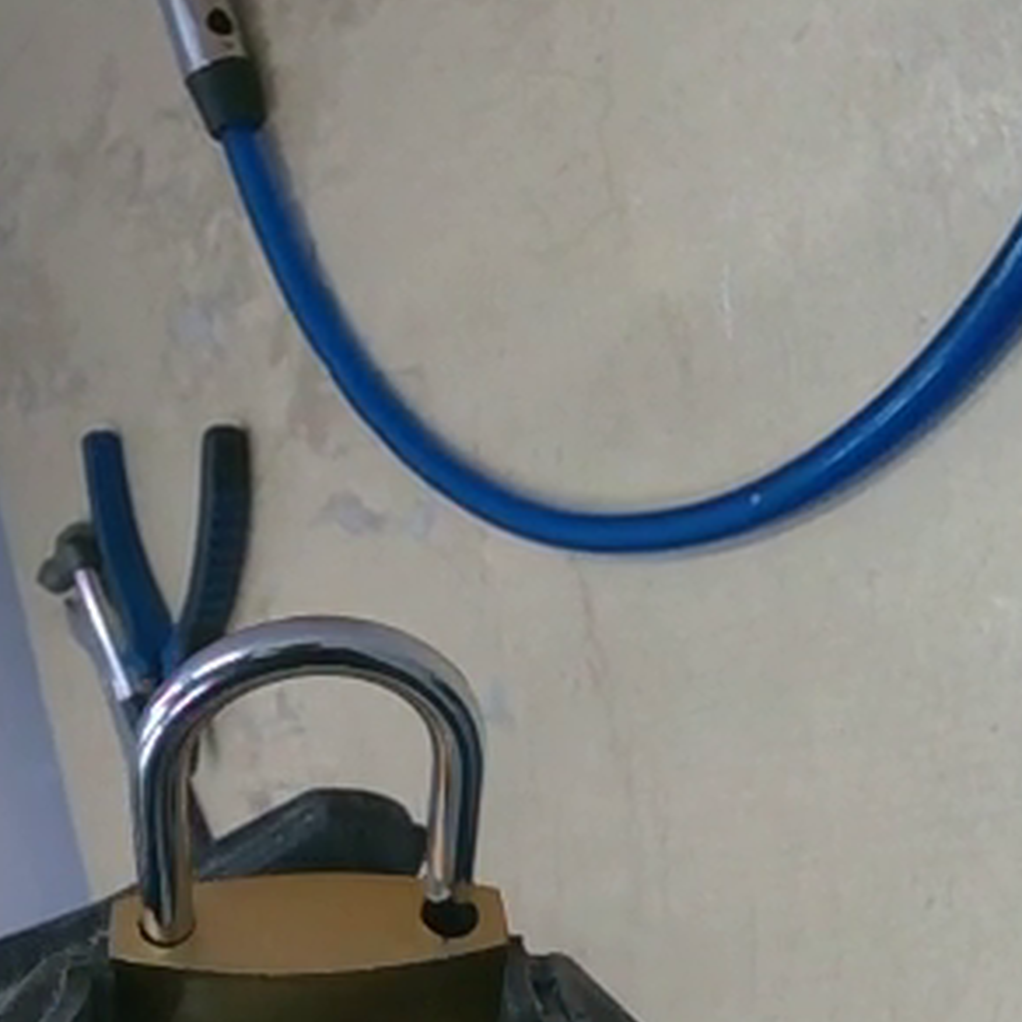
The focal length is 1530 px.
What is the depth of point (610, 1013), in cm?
12.3
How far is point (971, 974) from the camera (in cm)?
36.9
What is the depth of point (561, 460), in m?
0.452
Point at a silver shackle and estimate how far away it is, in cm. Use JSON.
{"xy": [306, 645], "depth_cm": 14.7}
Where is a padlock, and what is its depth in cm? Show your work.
Position in the image: (306, 985)
Opposite edges: (108, 917), (469, 868)
Apparent size = √((469 − 108)² + (917 − 868)²) = 364 px
Real size ≈ 3.7 cm
Distance = focal length × real size ÷ apparent size = 1530 × 3.7 ÷ 364 = 15.6 cm
